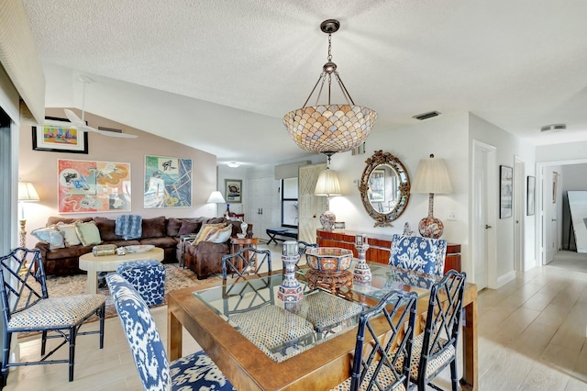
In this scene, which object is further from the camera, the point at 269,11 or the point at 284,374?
the point at 269,11

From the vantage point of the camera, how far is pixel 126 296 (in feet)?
3.26

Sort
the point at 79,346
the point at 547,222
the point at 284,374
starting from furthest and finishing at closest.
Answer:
the point at 547,222
the point at 79,346
the point at 284,374

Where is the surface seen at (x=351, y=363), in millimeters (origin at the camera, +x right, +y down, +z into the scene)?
(218, 630, 1058)

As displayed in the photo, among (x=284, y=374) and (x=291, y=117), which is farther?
(x=291, y=117)

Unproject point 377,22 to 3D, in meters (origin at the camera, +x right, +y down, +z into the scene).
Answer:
(0.51, -1.05, 1.72)

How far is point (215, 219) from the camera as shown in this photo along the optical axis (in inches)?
220

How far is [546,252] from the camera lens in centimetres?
551

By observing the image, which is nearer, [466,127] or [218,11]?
[218,11]

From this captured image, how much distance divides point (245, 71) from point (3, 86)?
5.14 feet

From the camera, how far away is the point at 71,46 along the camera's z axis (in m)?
2.00

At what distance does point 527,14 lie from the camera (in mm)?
1612

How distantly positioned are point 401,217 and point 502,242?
1679mm

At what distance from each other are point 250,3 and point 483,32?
57.8 inches

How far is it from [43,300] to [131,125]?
4.61m

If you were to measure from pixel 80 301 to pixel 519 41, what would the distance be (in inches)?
141

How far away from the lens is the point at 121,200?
5.78 m

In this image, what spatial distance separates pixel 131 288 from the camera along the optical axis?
1136 millimetres

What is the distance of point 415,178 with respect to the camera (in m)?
3.50

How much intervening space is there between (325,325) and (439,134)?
10.4ft

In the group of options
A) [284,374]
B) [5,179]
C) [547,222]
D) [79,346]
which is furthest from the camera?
[547,222]

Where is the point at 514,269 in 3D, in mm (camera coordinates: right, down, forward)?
(3661, 1225, 4691)

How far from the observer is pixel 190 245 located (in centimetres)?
468
